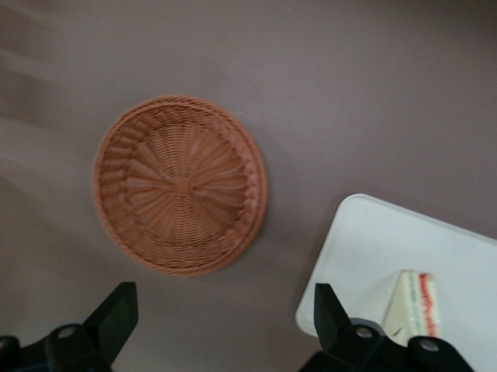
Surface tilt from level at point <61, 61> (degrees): 0 deg
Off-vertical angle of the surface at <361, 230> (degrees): 89 deg
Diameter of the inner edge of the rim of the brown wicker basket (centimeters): 27.4 cm
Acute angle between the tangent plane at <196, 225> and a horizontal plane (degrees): 1 deg
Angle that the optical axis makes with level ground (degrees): 81 deg
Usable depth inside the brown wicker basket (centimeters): 4.6 cm
